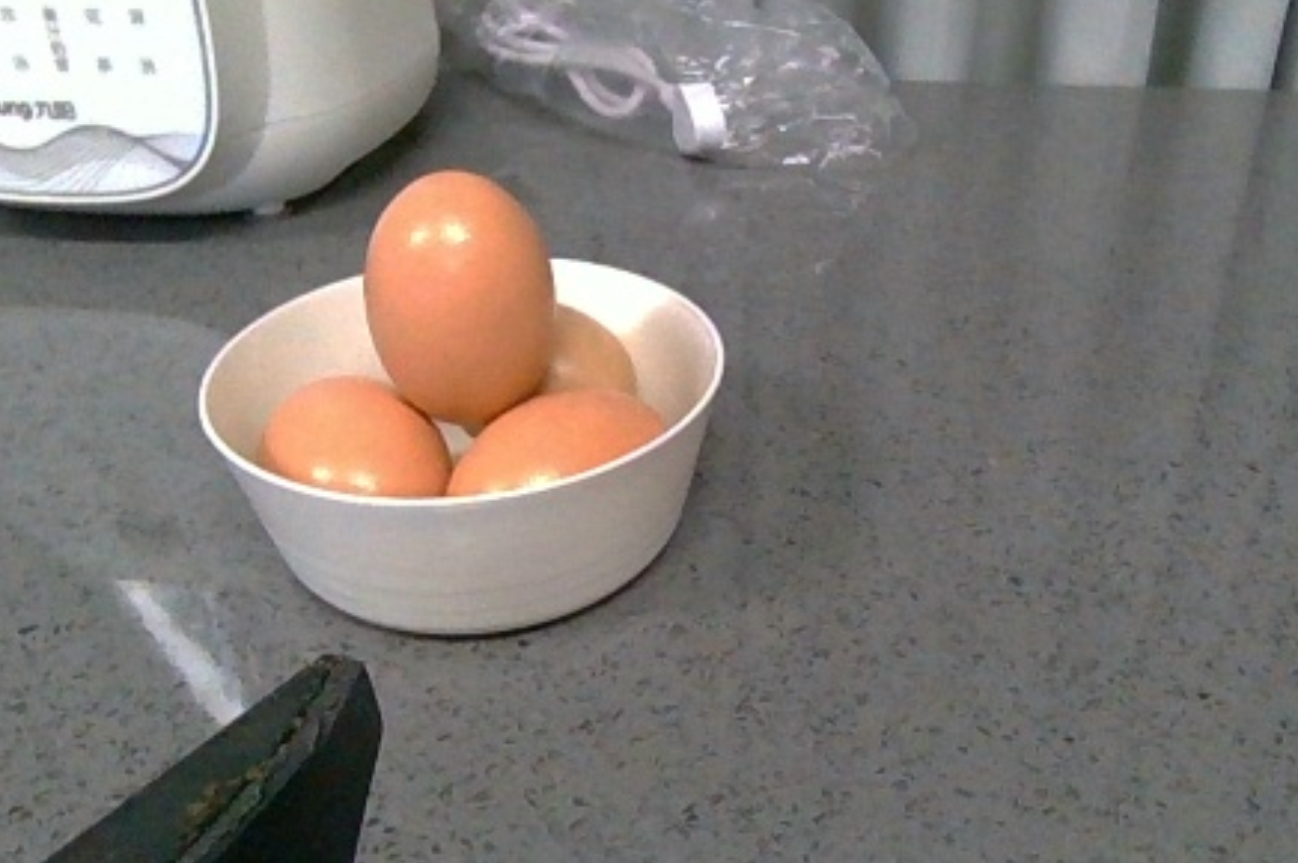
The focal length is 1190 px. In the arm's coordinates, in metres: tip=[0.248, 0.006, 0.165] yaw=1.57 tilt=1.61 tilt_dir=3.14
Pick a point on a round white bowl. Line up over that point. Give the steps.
Round white bowl: at (471, 563)
Where the gripper would land: below the picture
Offset right in the picture ≈ -0.064 m
Offset up in the picture ≈ 0.120 m
Picture right, in the arm's axes = (cos(yaw), sin(yaw)) = (cos(1.57), sin(1.57)) = (0.001, 1.000)
Picture up, in the arm's axes = (-sin(yaw), cos(yaw)) = (-1.000, 0.001)
Move = offset right × picture right + offset up × picture up = -0.064 × (0.001, 1.000) + 0.120 × (-1.000, 0.001) = (-0.120, -0.064) m
Target = tip + move = (0.248, 0.006) + (-0.120, -0.064) = (0.128, -0.058) m
Distance to move = √((-0.120)² + (-0.064)²) = 0.136 m
Lined up before moving (within 0.02 m)? 0.136 ≥ 0.02, so no
